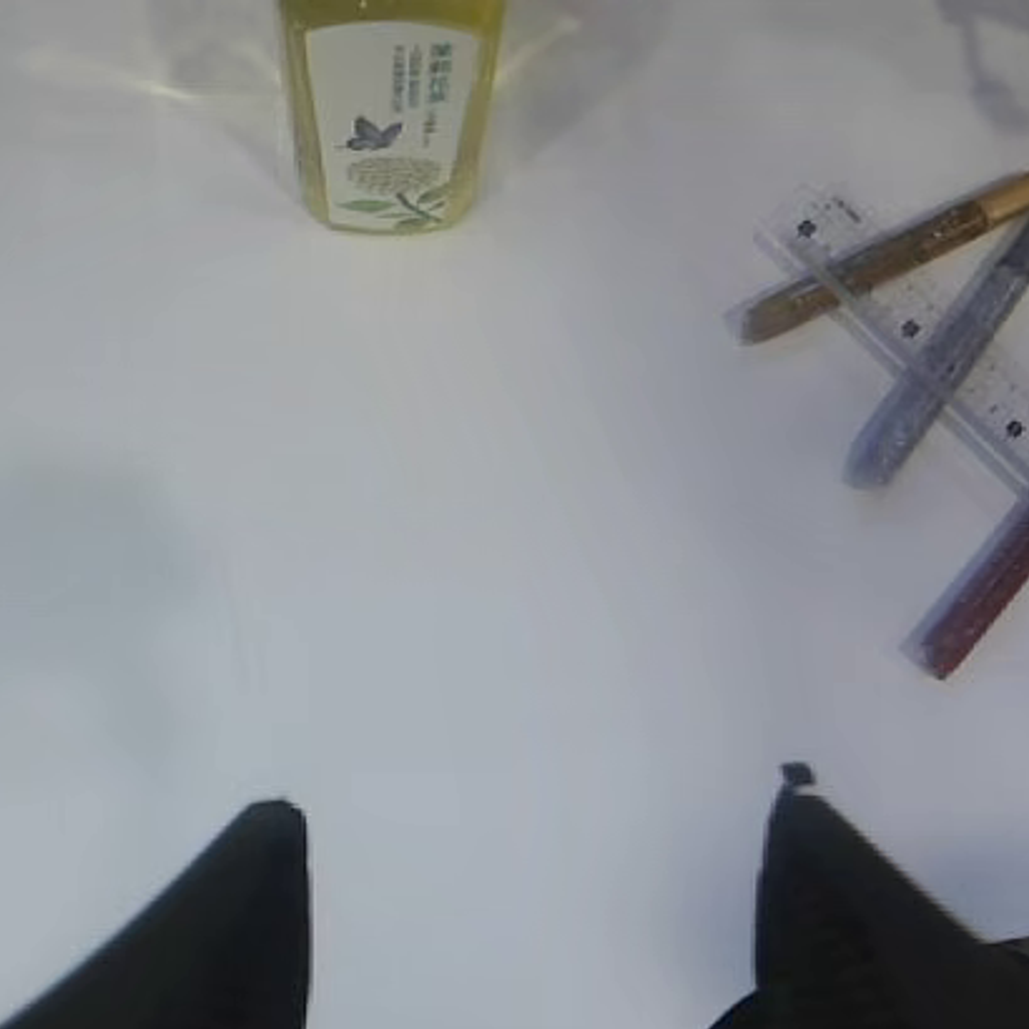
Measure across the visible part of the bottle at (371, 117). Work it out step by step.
Physical size ≈ 5.7 cm
Endpoints: (292, 117), (488, 117)
Size in the image = 488 - 292 = 196 px
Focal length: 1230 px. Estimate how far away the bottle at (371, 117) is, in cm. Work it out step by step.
Distance = focal length · physical size / size in the image = 1230 · 5.7 / 196 = 35.8 cm
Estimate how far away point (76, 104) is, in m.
0.422
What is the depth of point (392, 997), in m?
0.391
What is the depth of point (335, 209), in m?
0.406
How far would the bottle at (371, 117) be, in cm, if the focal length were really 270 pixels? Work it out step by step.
Distance = focal length · physical size / size in the image = 270 · 5.7 / 196 = 7.9 cm
